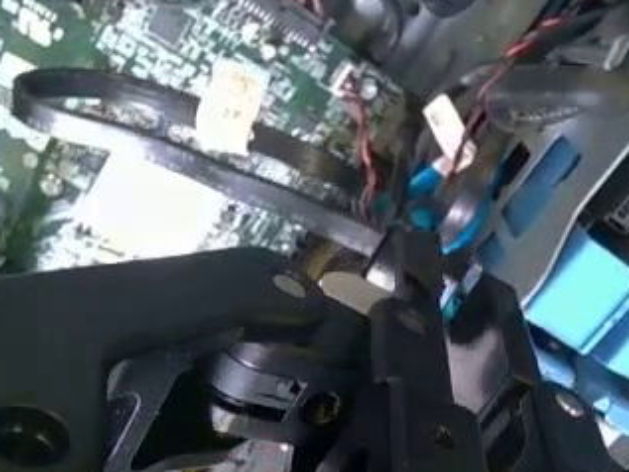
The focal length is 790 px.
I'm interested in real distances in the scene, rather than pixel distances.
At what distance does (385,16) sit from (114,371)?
0.242 m

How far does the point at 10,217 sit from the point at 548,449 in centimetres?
27.2

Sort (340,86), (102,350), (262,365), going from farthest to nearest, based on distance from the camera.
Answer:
(340,86) → (262,365) → (102,350)

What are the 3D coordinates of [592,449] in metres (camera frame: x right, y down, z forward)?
(0.039, 0.030, 0.106)

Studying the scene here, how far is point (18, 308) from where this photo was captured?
8.5 centimetres

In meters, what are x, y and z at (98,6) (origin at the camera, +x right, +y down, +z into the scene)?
(-0.074, -0.079, 0.295)

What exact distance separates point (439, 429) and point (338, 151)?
0.232m

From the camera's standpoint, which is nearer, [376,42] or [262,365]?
[262,365]

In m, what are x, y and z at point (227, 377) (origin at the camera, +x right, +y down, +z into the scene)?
(-0.011, 0.019, 0.104)

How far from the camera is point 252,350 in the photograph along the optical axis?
0.337ft

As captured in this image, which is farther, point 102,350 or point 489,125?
point 489,125

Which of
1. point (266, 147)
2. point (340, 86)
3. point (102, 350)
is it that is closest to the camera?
point (102, 350)

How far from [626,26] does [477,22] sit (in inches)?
4.05

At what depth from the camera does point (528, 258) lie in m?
0.205

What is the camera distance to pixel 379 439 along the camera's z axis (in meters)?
0.088

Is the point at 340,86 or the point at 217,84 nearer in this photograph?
the point at 217,84

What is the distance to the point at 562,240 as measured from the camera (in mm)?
194

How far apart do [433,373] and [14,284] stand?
5.2 centimetres

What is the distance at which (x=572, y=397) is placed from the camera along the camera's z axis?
0.117 metres

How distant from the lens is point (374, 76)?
0.306 m

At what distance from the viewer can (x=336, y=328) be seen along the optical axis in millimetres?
113

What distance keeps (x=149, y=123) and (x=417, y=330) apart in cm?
10.1

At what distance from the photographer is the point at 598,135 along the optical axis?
0.672ft
